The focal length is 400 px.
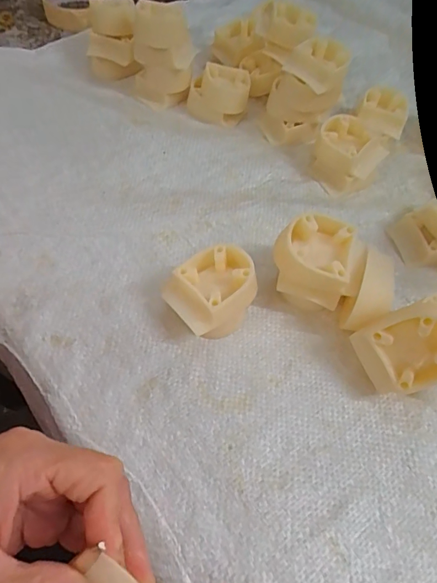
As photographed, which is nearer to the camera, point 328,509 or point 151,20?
point 328,509

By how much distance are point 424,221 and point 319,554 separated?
0.273 meters

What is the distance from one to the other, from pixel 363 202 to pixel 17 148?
0.328m

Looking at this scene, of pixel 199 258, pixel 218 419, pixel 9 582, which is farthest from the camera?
pixel 199 258

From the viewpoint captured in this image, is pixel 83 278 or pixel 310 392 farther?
pixel 83 278

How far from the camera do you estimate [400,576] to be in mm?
221

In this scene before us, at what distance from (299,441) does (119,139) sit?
0.307 m

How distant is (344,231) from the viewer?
0.279m

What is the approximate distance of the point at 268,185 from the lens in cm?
38.3

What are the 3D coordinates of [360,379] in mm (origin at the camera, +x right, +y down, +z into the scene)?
(99, 61, 281)

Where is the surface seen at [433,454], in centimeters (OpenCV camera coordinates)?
(13.8, 10.4, 25.8)

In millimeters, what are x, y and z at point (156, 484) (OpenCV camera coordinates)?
(-36, 113, 236)

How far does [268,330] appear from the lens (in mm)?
296

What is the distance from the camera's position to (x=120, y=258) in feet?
1.042

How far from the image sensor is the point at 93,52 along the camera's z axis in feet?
1.461

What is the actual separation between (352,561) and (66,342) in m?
0.219

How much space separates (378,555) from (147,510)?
0.431ft

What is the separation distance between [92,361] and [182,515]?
4.38 inches

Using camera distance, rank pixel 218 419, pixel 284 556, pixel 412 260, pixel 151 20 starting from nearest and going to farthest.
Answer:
pixel 284 556
pixel 218 419
pixel 412 260
pixel 151 20

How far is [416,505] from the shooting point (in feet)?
0.791

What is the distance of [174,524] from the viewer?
225 millimetres

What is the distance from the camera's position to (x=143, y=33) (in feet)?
1.404

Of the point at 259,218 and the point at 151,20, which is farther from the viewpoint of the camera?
the point at 151,20
